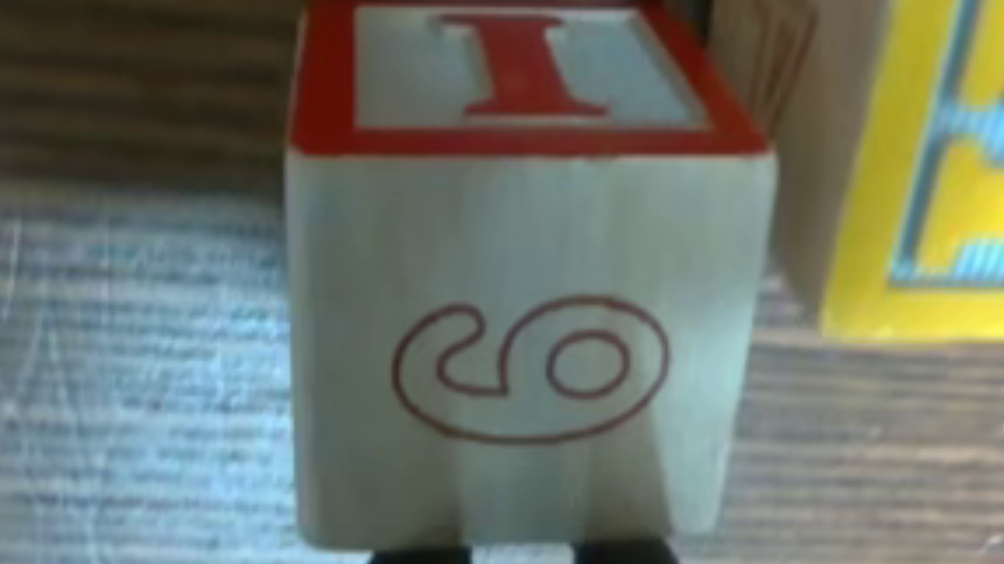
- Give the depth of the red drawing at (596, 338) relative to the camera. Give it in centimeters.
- Its depth is about 7.1 cm.
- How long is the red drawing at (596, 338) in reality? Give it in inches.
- 0.7 in or so.
